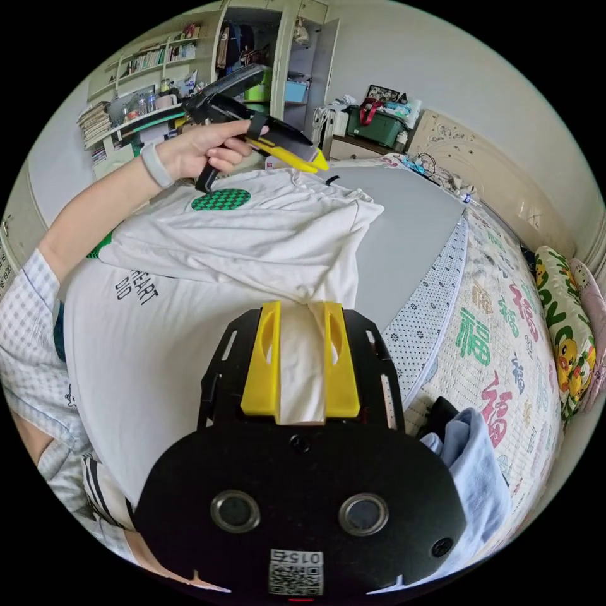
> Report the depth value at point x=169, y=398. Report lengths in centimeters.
16.0 cm
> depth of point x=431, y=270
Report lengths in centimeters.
35.0 cm
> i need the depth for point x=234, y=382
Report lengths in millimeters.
68 mm
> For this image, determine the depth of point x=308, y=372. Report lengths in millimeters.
201 mm
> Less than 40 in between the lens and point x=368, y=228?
Yes
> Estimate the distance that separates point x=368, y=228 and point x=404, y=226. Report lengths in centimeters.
14.7 cm
